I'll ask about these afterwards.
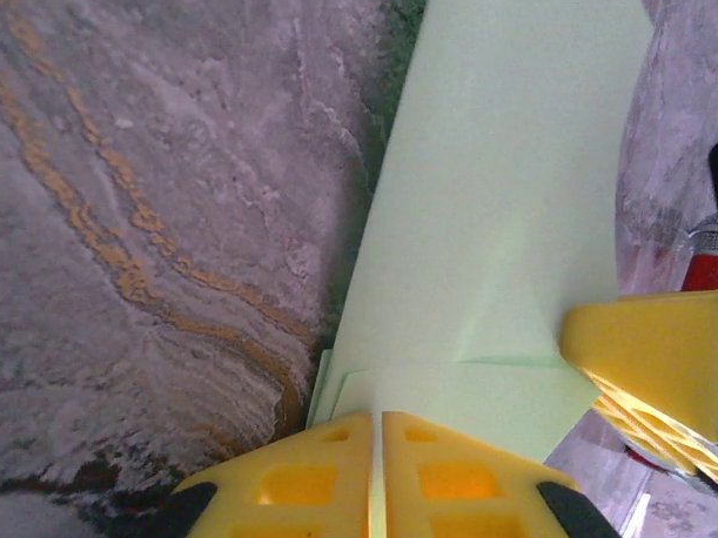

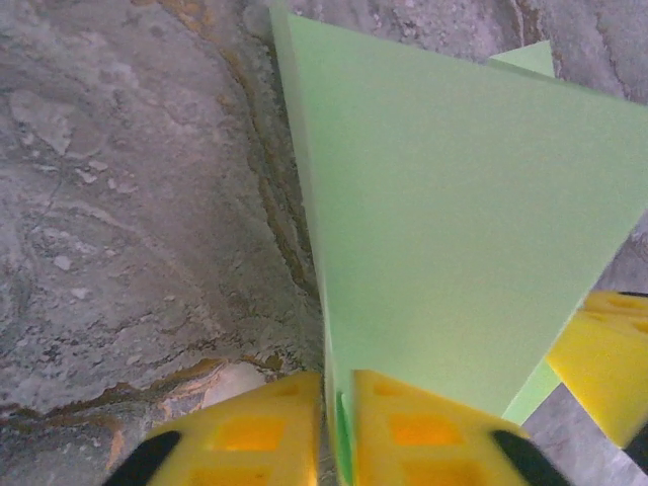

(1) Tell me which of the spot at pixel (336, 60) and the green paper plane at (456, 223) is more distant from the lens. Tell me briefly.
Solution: The green paper plane at (456, 223) is the farther one.
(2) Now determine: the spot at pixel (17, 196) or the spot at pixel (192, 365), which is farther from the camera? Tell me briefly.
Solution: Looks like the spot at pixel (192, 365).
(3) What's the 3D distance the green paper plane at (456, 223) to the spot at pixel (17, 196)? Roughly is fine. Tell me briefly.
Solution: The distance is about 11 centimetres.
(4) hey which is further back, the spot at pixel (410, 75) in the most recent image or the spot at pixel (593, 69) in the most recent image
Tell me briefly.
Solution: The spot at pixel (593, 69) in the most recent image.
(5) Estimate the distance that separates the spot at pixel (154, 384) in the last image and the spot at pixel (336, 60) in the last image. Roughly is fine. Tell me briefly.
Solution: My estimate is 9 centimetres.
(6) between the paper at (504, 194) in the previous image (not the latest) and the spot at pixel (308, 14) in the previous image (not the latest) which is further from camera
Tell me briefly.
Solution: the paper at (504, 194) in the previous image (not the latest)
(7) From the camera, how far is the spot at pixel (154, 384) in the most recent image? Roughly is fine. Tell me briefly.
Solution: Maybe 9 centimetres.
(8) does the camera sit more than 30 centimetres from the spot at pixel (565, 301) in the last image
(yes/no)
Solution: No
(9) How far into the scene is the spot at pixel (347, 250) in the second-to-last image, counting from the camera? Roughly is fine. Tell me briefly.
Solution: 8 centimetres.
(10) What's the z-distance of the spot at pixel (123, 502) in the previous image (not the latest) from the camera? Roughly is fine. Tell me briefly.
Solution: I'd estimate 6 centimetres.
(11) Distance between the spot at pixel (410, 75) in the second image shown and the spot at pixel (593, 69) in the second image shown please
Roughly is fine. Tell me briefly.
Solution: Close to 12 centimetres.
